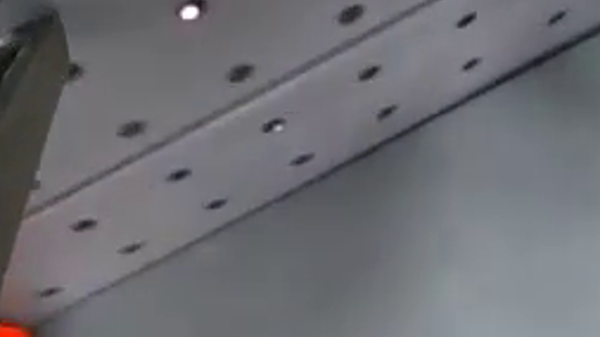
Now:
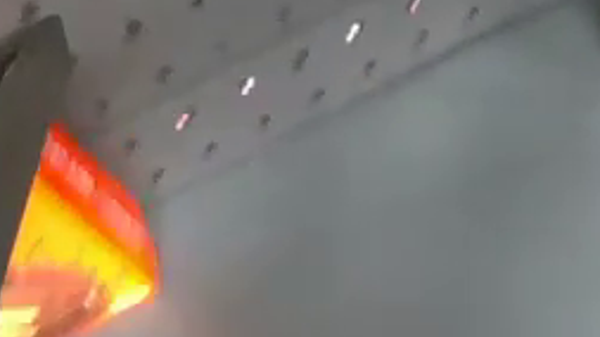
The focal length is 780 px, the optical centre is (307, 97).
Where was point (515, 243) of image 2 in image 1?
out of view
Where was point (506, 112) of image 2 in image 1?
out of view
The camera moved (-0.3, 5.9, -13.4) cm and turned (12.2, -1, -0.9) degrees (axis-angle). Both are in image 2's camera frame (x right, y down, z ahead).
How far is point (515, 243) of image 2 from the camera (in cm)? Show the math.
Same point in image 1: out of view, so can't triangulate
Depth by eye ≈ 27.2 cm
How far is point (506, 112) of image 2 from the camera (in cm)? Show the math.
Same point in image 1: out of view, so can't triangulate
Depth by eye ≈ 31.1 cm
